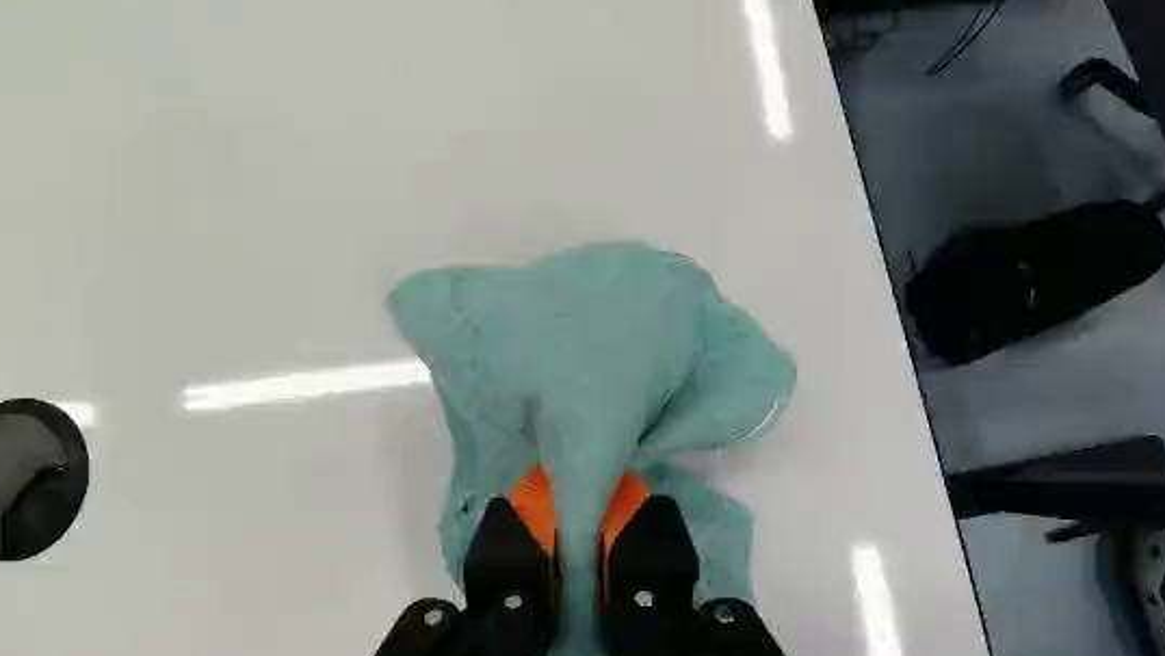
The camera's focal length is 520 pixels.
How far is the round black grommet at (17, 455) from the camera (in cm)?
29.2
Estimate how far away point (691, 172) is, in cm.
30.0
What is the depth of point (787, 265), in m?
0.292
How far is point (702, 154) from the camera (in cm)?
30.1
